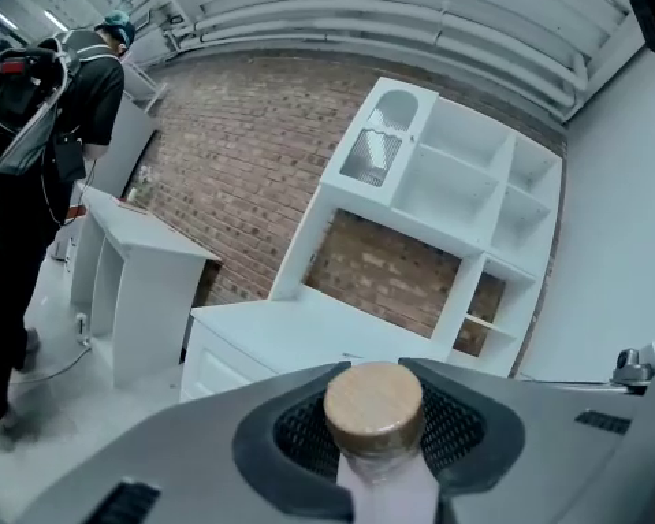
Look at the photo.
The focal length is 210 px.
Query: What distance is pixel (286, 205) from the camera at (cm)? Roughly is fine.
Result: That's 118 centimeters.
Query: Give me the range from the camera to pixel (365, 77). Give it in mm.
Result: It's about 1146 millimeters away.
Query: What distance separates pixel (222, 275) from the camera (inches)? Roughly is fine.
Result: It's about 49 inches away.
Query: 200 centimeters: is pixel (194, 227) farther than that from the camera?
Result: no
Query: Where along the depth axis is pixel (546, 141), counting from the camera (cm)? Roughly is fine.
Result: The depth is 80 centimeters.
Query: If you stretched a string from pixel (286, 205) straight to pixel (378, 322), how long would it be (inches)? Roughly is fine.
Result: About 32 inches apart.
